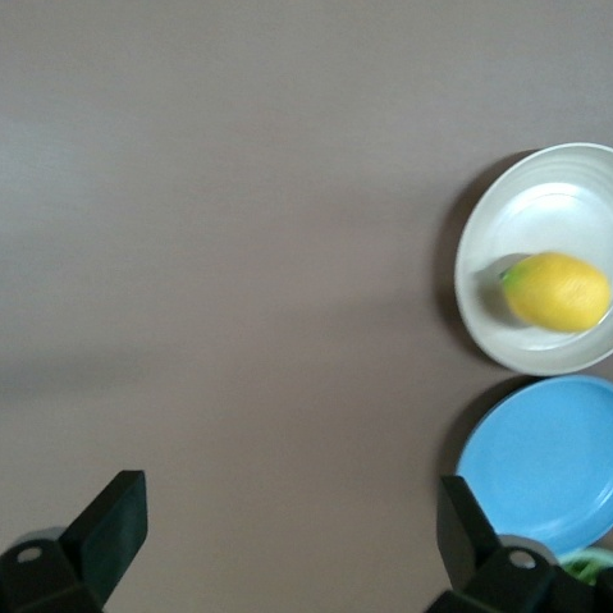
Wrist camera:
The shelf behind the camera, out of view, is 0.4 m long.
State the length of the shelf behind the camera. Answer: The shelf is 0.4 m long.
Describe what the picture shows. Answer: A black two-fingered gripper is over a plain greyish surface, with a yellow lemon in a white bowl, a blue plate and part of a pale green-tinted dish holding something green at the right.
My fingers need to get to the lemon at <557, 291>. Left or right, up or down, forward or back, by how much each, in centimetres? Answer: It needs 19.0 cm right, 5.9 cm up and 22.4 cm forward.
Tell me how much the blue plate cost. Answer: The photo can't show what the blue plate cost.
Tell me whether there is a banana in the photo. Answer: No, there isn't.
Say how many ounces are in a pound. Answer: 16 ounces
